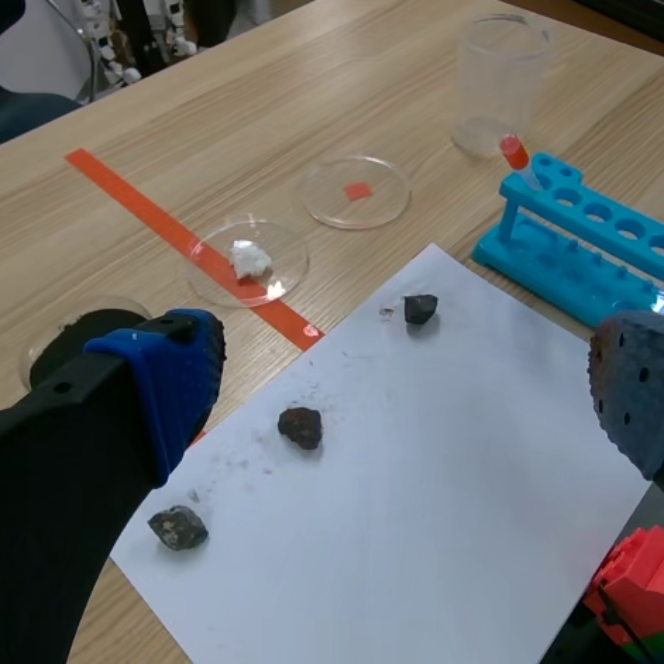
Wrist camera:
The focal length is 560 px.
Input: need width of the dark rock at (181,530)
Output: 21 millimeters.
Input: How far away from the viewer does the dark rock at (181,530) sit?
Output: 281 millimeters.
